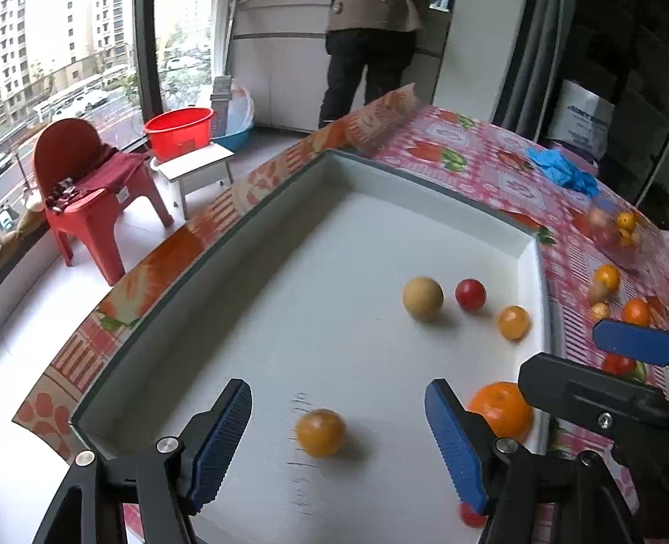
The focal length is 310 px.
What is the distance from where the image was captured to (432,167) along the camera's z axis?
360 millimetres

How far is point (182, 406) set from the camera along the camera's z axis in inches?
5.33

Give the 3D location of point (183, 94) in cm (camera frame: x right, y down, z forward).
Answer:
(-93.6, -113.5, 153.2)

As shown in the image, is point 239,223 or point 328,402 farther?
point 239,223

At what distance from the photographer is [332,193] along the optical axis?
11.00 inches

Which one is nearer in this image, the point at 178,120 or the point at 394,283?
the point at 394,283

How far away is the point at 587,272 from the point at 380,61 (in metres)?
1.125

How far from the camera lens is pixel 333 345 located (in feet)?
0.562

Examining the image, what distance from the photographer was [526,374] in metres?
0.087

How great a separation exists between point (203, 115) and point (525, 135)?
1.445 meters

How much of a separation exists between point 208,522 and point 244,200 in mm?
214

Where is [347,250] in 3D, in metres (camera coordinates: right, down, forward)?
(0.010, -0.016, 0.228)

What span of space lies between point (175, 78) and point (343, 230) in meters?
1.922

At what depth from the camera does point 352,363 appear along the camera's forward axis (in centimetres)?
16.4

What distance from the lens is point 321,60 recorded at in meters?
1.259

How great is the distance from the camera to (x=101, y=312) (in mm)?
137

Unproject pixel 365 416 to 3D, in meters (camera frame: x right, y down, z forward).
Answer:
(0.016, 0.073, 0.144)

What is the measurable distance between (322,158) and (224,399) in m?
0.230

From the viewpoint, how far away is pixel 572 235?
0.307 meters

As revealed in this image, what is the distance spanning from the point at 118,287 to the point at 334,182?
0.681 ft

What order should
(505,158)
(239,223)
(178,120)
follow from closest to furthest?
(239,223), (505,158), (178,120)

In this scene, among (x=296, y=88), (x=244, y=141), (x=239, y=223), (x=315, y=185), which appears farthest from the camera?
(x=244, y=141)

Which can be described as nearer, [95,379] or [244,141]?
[95,379]
